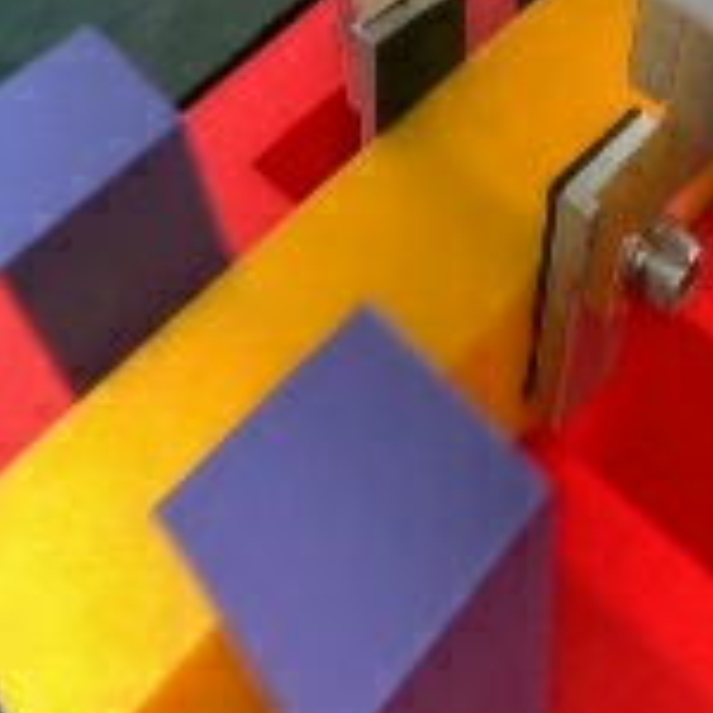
1. How far does the camera sit from point 477,211?
1: 8.7 centimeters
2: 12.3 centimeters
3: 6.1 centimeters
2
2. If I'm looking through this camera, how far away is point 135,240?
1: 2.8 centimeters
2: 5.8 centimeters
3: 11.9 centimeters
3
3. Distance to point 658,449 exceeds distance to point 582,344 by how much?
1: 8.2 centimeters
2: 4.9 centimeters
2
4. Distance of point 411,287 from camera < 7 centimeters?
1: No
2: Yes
1
5. Can you tell how far point 525,45 is from the camera?
1: 22.7 centimeters
2: 14.4 centimeters
2
6. At what distance from the camera does point 406,596 appear?
1: 13.0 centimeters
2: 2.4 centimeters
3: 4.2 centimeters
4: 7.4 centimeters
4
7. Please determine how far apart point 406,596 and point 135,240 are.
1: 14.7 centimeters
2: 3.1 centimeters
3: 32.0 centimeters
4: 6.7 centimeters
4
